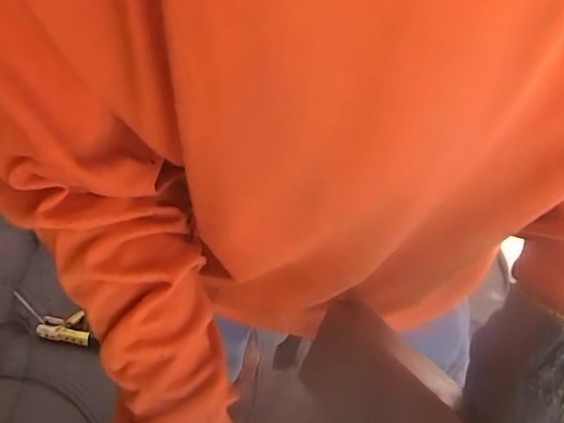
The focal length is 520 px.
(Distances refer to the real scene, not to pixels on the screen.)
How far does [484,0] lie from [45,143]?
194mm

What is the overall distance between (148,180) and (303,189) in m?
0.109

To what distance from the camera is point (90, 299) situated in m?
0.308

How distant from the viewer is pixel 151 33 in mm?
180

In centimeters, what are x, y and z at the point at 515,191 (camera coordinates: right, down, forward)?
(11.9, -1.2, 29.5)

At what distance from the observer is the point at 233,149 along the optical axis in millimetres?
217

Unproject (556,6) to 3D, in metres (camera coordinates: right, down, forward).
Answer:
(0.083, -0.064, 0.171)

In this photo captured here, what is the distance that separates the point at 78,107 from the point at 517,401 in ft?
0.952

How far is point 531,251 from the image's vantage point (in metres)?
0.361

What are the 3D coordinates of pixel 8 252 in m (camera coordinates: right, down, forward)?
(-0.720, 0.108, 1.285)

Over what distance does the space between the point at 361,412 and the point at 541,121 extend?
0.826ft

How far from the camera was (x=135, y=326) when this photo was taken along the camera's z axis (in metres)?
0.303

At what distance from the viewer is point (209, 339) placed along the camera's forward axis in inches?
13.36

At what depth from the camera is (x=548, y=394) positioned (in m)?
0.318

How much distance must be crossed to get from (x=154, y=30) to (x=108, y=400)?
3.529 ft

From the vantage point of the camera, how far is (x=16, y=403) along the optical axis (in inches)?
42.49

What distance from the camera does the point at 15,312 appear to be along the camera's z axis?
1181mm

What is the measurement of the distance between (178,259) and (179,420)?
92 millimetres
